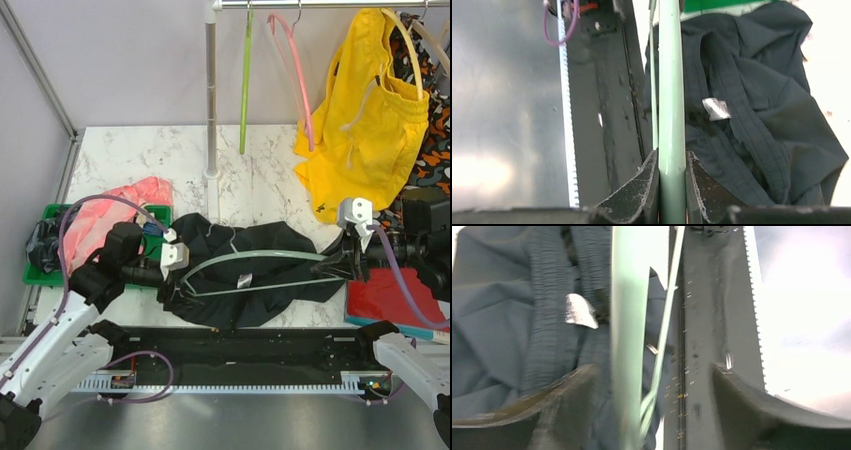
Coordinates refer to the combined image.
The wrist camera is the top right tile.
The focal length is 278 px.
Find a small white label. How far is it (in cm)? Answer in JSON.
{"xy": [715, 108], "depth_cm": 44.6}
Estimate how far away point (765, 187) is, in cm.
41.6
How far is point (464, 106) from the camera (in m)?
0.517
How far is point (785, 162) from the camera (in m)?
0.401
